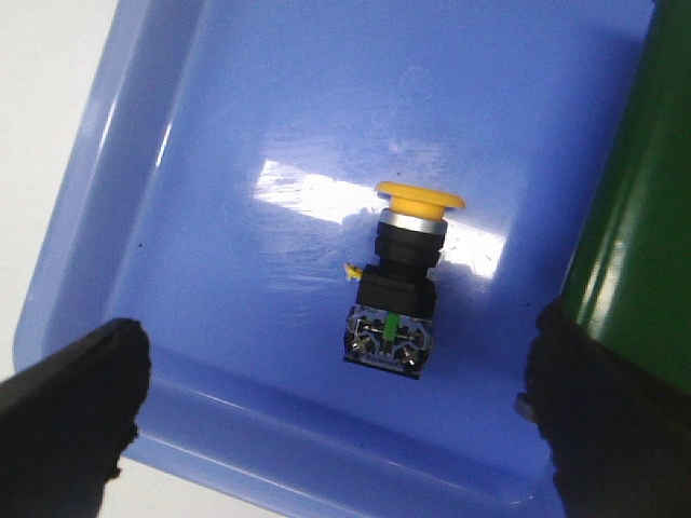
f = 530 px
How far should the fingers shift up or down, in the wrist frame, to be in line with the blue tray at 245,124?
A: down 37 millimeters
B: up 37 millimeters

B: up 37 millimeters

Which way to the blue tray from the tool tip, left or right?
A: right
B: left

B: left

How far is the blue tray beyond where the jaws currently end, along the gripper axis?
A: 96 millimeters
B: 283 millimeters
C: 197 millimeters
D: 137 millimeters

D: 137 millimeters

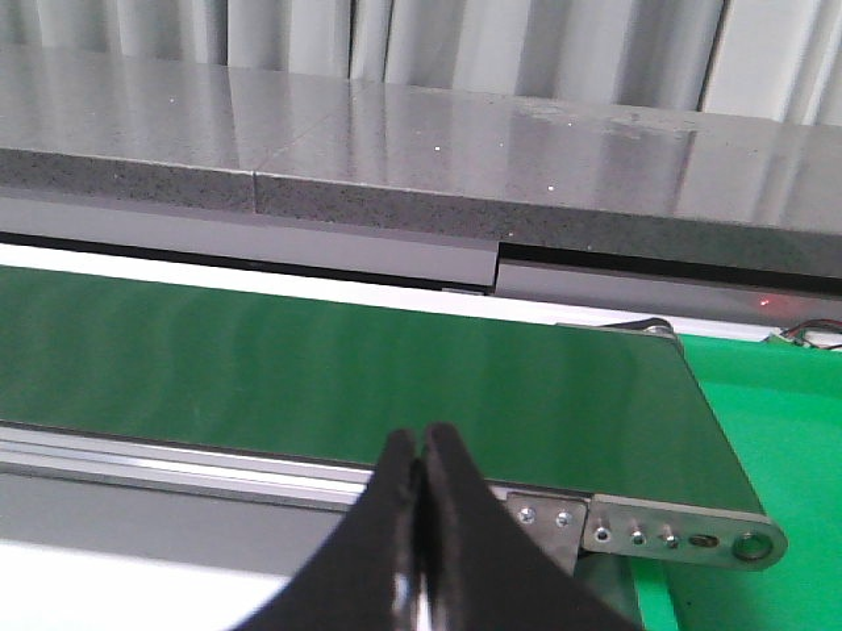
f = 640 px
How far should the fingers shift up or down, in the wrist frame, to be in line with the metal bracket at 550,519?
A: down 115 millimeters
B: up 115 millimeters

A: down 115 millimeters

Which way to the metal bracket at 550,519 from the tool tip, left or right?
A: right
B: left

A: right

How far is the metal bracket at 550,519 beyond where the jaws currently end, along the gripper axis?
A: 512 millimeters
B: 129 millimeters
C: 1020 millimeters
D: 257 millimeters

B: 129 millimeters

